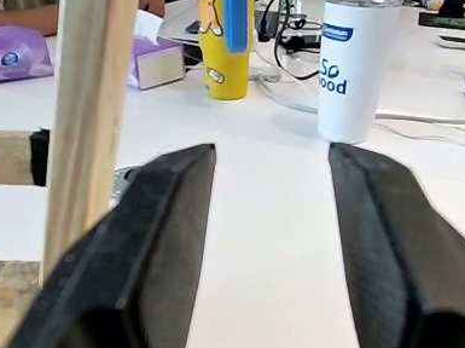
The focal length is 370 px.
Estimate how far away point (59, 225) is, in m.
0.164
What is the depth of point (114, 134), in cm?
16.5
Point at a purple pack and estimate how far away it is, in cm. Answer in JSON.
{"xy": [7, 52], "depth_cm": 59.1}
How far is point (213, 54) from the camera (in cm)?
53.9
